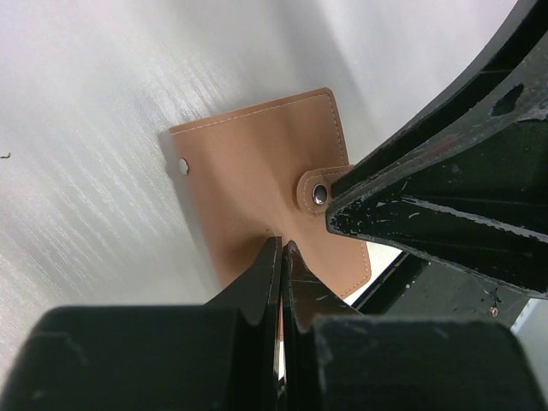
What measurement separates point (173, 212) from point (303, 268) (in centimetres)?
6.5

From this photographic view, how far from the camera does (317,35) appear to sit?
0.168 meters

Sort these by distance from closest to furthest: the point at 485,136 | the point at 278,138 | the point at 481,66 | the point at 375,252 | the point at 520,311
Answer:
the point at 485,136 < the point at 481,66 < the point at 278,138 < the point at 375,252 < the point at 520,311

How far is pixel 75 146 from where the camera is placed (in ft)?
0.404

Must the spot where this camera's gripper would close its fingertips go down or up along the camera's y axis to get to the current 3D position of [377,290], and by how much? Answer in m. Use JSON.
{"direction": "down", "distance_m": 0.034}

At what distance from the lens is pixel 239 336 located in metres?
0.039

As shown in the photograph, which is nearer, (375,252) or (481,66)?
(481,66)

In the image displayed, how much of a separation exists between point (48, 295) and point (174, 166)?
0.068m

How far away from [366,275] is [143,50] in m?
0.152

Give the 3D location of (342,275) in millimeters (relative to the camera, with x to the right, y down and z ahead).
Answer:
(33, 36, 173)

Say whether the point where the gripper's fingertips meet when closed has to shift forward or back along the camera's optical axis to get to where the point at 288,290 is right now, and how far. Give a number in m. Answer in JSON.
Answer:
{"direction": "back", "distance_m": 0.061}

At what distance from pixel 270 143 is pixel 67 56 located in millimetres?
81

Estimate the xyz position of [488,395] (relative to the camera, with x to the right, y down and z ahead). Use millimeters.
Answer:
(18, 16, 29)

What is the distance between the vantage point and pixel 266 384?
0.215ft

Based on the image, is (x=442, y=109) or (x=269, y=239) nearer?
(x=442, y=109)

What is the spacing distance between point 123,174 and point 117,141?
0.013 m

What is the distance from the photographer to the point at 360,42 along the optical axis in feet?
0.593

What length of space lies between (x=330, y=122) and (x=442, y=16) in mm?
126

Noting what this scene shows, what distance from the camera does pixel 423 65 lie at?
20.6cm

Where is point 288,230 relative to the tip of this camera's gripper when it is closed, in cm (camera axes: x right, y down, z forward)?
(0.4, -0.8, 0.4)

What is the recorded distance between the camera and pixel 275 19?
6.14 inches

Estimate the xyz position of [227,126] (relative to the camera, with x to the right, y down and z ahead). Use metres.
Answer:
(-0.020, -0.032, 0.133)

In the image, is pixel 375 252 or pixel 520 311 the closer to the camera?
pixel 375 252

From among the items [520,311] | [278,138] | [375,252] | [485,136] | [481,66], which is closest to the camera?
[485,136]

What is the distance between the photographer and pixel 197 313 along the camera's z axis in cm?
3.4

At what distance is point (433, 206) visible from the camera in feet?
0.383

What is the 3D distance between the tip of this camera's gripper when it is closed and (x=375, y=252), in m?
0.079
